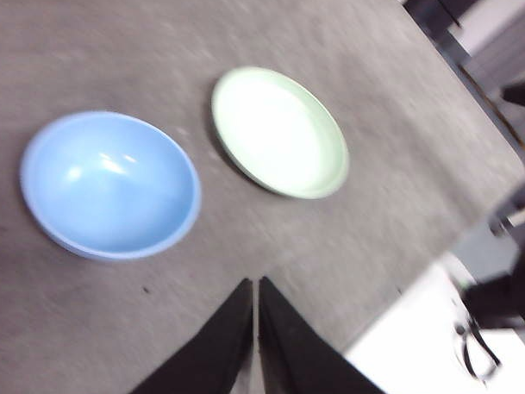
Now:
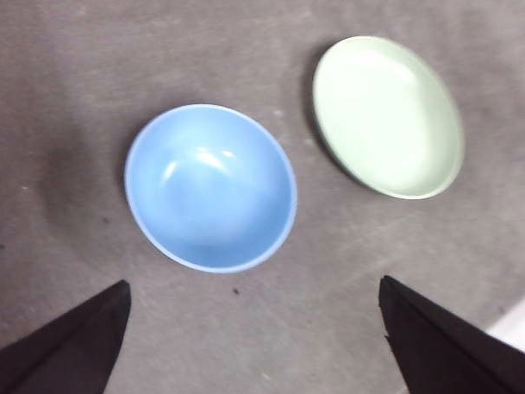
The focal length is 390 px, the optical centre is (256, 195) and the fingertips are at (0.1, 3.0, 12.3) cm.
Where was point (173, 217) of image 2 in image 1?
[74, 216]
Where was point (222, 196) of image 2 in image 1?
[126, 198]
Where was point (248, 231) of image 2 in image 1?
[154, 227]
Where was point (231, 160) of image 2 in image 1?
[134, 165]
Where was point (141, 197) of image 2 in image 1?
[41, 196]
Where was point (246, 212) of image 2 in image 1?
[151, 212]
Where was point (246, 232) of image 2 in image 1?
[152, 229]
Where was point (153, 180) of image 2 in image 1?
[53, 184]
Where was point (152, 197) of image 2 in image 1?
[53, 198]
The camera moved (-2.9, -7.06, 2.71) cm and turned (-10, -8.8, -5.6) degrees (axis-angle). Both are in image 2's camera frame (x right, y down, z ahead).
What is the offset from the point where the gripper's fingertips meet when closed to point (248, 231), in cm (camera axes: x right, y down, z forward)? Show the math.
Match in image 1: (154, 227)
Lens distortion: small
With the camera's turn undone = (154, 227) rotated by (10, 8.8, 5.6) degrees = (217, 152)
Disparity in y = 152 - 231 = -79 px
Pixels from centre = 152 - 195 = -43 px
Depth = (focal length · move down - pixels from centre · move ahead) / disparity = (390 · (-7.06) - (-43) · 2.71) / (-79) = (-2753.4 - (-116.53)) / (-79) = -2636.87 / (-79) = 33.4 cm
Right of the camera = (x - centre x) · depth / focal length = (248 - 256) · 33.4 / 390 = -0.7 cm
Down from the camera = (y - centre y) · depth / focal length = (231 - 195) · 33.4 / 390 = 3.1 cm
From the fingertips = (right, down, depth) - fingertips = (-0.7, 3.1, 33.4) - (0.1, 3.0, 12.3) = (-0.8, 0.1, 21.1) cm
Would the fingertips close on that exact spot? no
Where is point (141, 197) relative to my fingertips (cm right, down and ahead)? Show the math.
Match in image 1: (41, 196)
Lens distortion: small
With the camera's turn undone = (41, 196) rotated by (10, 8.8, 5.6) degrees = (114, 112)
Disparity in y = 112 - 197 = -85 px
Pixels from centre = 112 - 195 = -83 px
Depth = (focal length · move down - pixels from centre · move ahead) / disparity = (390 · (-7.06) - (-83) · 2.71) / (-85) = (-2753.4 - (-224.93)) / (-85) = -2528.47 / (-85) = 29.7 cm
Right of the camera = (x - centre x) · depth / focal length = (141 - 256) · 29.7 / 390 = -8.8 cm
Down from the camera = (y - centre y) · depth / focal length = (197 - 195) · 29.7 / 390 = 0.2 cm
From the fingertips = (right, down, depth) - fingertips = (-8.8, 0.2, 29.7) - (0.1, 3.0, 12.3) = (-8.9, -2.8, 17.4) cm
Would the fingertips close on that exact spot? no
